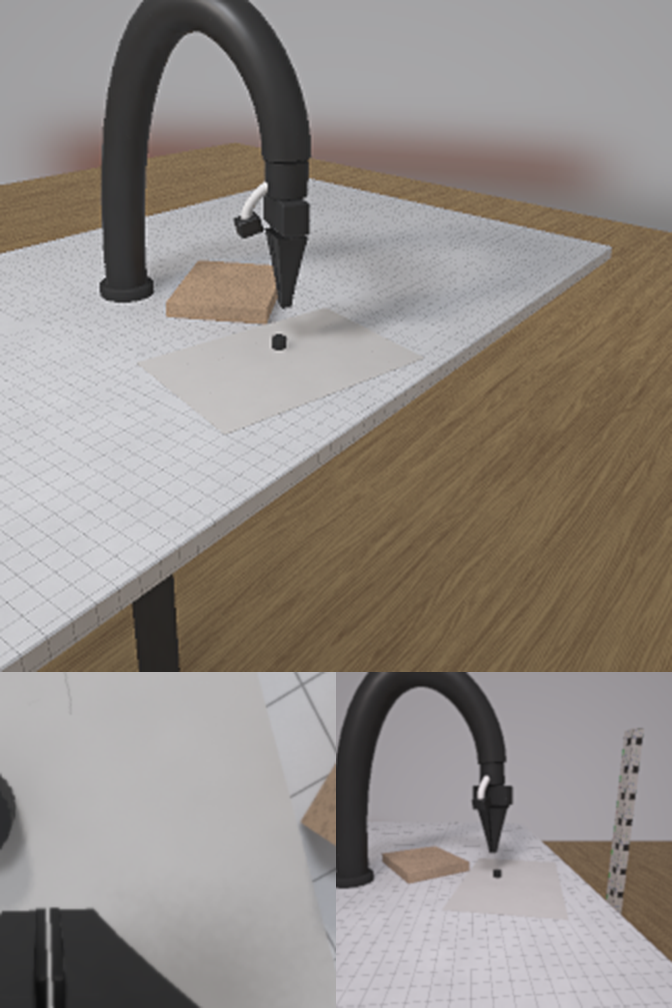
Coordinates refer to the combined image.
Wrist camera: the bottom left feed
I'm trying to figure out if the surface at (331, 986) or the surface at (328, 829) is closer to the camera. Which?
The surface at (328, 829)

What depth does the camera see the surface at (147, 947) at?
186 mm

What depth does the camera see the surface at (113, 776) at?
173 mm

